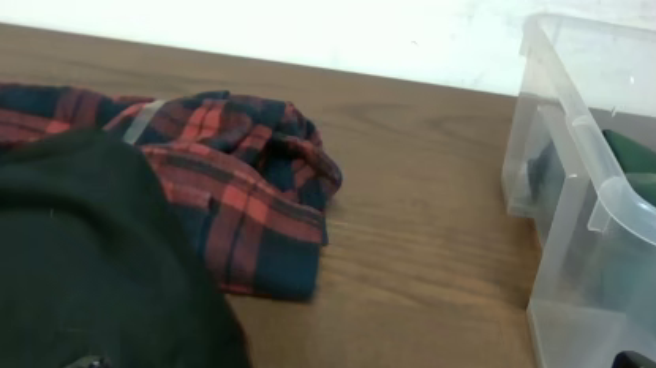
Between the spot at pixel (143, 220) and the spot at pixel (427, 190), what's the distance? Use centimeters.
24.2 centimeters

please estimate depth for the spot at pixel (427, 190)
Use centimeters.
42.6 centimeters

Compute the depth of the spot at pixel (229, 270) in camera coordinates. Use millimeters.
293 millimeters

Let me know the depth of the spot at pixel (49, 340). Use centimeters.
22.0 centimeters

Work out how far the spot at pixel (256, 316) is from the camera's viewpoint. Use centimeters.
30.3 centimeters

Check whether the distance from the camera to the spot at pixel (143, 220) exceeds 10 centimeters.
Yes

